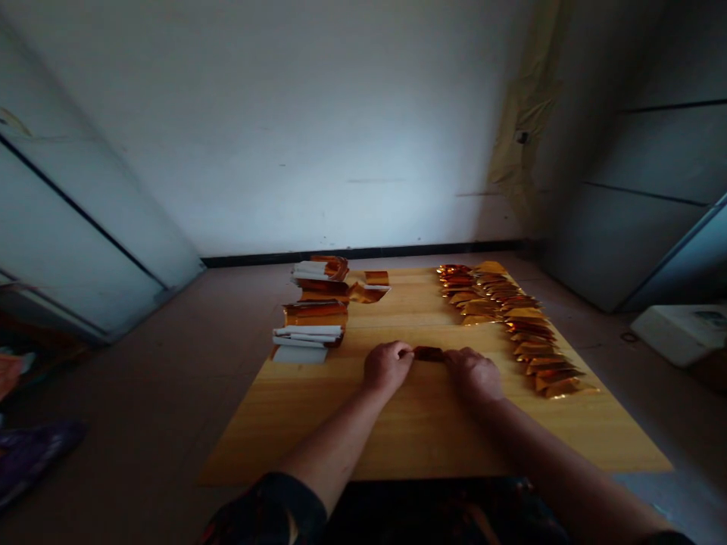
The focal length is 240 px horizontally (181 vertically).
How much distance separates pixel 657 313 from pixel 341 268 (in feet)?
4.350

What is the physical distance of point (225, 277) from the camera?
2039mm

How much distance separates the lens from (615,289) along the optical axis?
0.961 meters

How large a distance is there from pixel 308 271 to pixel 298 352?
0.268 metres

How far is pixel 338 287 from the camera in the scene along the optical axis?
0.664 m

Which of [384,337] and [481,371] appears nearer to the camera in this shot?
[481,371]

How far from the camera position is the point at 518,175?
1301 mm

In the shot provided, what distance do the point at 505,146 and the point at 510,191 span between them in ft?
1.093

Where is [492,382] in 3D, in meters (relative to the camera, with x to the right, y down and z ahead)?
(0.193, 0.220, 0.334)

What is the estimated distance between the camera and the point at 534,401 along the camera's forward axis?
34.0cm

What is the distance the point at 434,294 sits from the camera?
61.4 centimetres

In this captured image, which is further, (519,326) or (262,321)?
(262,321)

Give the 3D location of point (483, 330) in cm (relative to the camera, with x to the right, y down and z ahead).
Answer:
(25.8, 16.6, 48.3)

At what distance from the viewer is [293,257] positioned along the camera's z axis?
205.3 centimetres

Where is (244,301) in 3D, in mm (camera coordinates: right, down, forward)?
(-907, 302, 2030)

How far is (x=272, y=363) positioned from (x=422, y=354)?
0.964 ft

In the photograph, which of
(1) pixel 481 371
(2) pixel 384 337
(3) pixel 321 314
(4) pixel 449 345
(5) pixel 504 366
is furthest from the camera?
(3) pixel 321 314

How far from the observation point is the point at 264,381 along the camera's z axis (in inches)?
18.54

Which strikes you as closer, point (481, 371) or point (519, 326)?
point (481, 371)

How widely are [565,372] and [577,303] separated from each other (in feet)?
3.691

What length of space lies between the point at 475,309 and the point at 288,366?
0.421 meters

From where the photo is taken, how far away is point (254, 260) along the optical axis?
6.811 feet

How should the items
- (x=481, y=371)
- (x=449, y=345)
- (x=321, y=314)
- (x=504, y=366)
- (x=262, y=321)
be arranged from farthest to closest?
1. (x=262, y=321)
2. (x=321, y=314)
3. (x=449, y=345)
4. (x=504, y=366)
5. (x=481, y=371)
